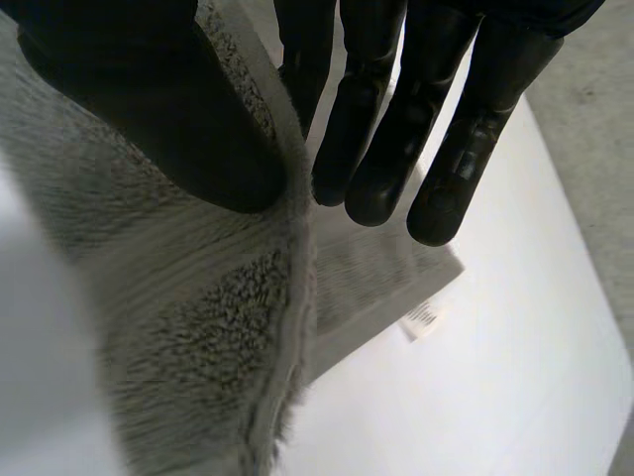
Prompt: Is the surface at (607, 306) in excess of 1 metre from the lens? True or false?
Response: False

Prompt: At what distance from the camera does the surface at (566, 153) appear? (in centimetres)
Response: About 61 centimetres from the camera.

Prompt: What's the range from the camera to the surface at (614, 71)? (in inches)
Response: The depth is 21 inches.

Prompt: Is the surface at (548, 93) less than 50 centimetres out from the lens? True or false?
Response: False

